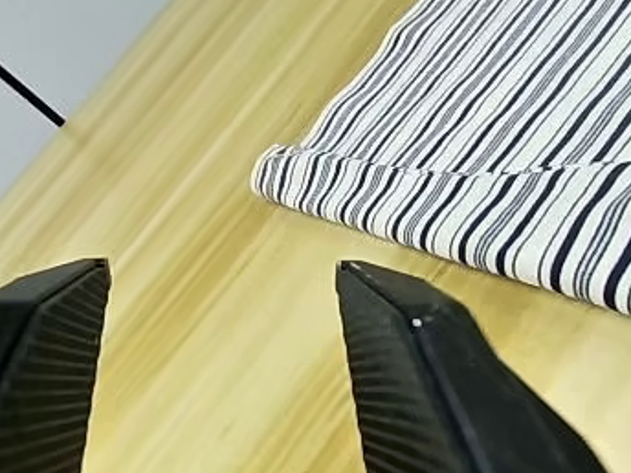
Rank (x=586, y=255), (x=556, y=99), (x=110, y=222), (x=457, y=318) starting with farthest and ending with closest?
(x=110, y=222) → (x=556, y=99) → (x=586, y=255) → (x=457, y=318)

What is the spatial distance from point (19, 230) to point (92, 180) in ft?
0.478

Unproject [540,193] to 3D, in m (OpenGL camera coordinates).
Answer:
(0.082, 0.016, -0.220)

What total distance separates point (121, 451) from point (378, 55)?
0.915ft

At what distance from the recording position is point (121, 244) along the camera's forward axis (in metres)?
0.430

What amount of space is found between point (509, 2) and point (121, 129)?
44.6 cm

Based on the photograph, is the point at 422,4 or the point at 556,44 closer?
the point at 556,44

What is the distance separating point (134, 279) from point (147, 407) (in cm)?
11.9

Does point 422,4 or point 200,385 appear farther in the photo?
point 422,4

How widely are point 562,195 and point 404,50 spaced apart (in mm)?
171

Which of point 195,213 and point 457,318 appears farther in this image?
point 195,213

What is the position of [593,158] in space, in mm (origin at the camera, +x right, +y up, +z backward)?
(99, 28, -218)

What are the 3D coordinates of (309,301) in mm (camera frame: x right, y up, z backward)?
(-3, -31, -262)

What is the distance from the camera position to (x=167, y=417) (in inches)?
10.72

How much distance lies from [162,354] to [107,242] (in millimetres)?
181

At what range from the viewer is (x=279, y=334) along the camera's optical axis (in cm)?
26.1

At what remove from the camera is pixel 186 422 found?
261mm

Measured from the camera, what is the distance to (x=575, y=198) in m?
0.210

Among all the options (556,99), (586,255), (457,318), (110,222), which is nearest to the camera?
(457,318)

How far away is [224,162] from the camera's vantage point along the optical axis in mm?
405

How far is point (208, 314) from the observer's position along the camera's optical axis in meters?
0.303

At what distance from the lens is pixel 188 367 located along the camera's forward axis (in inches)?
11.25

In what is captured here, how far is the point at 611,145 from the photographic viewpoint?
0.711 feet
